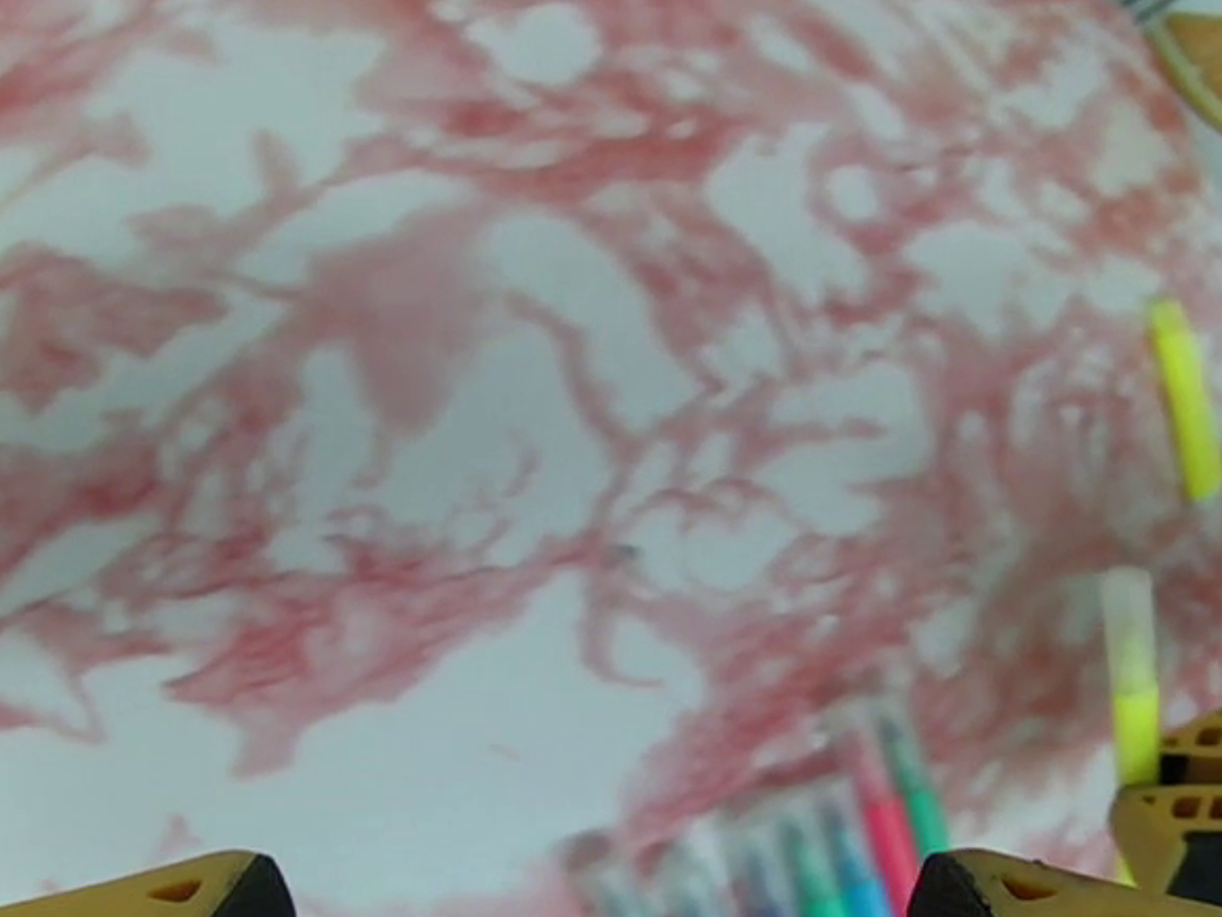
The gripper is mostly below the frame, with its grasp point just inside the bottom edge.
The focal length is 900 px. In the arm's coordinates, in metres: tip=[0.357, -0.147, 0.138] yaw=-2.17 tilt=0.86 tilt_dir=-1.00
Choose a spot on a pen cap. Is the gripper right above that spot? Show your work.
Pen cap: at (1126, 589)
Where the gripper would land: (388, 810)
Gap right in the image ≈ 0.176 m
Gap up in the image ≈ 0.050 m
Image right, in the arm's axes = (cos(yaw), sin(yaw)) = (cos(-2.17), sin(-2.17)) = (-0.564, -0.826)
Image up, in the arm's axes = (-sin(yaw), cos(yaw)) = (0.826, -0.564)
Move = gap right · image right + gap up · image up = 0.176 · (-0.564, -0.826) + 0.050 · (0.826, -0.564) = (-0.058, -0.174) m
Target = tip + move = (0.357, -0.147) + (-0.058, -0.174) = (0.299, -0.321) m
Distance to move = √((-0.058)² + (-0.174)²) = 0.183 m
Lined up (within 0.02 m)? 0.183 ≥ 0.02, so no
